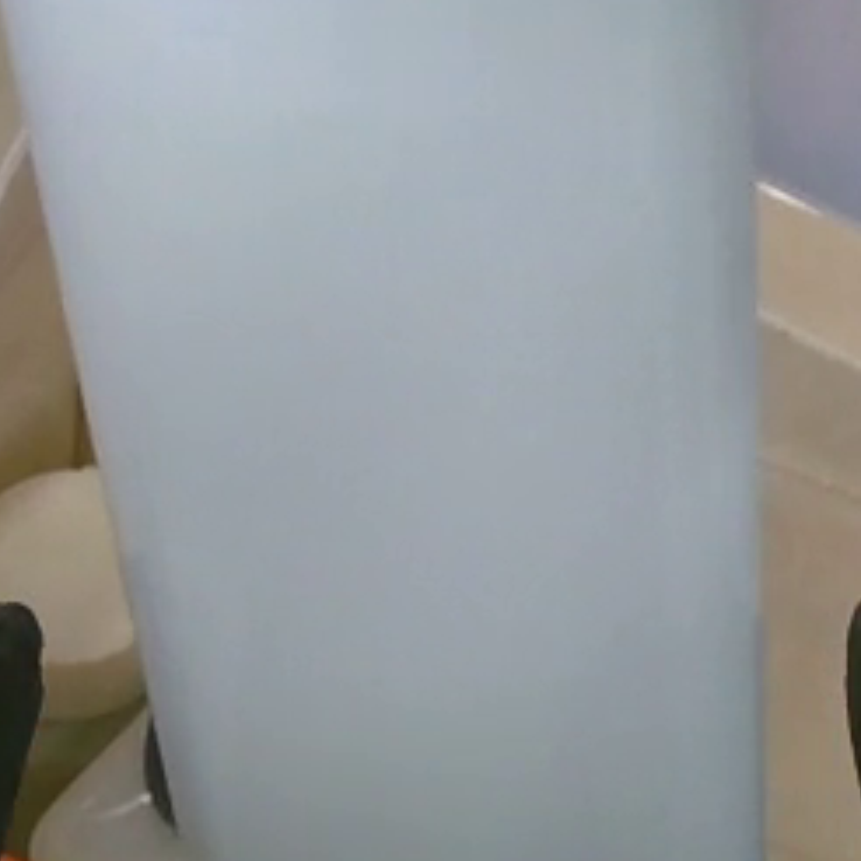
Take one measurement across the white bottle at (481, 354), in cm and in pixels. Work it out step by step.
Physical span ≈ 4.6 cm
Edges: (95, 438), (752, 297)
Span in pixels = √((752 − 95)² + (438 − 297)²) = 672 px
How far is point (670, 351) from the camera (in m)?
0.09
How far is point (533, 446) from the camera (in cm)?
8.7
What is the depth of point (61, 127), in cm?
8.4
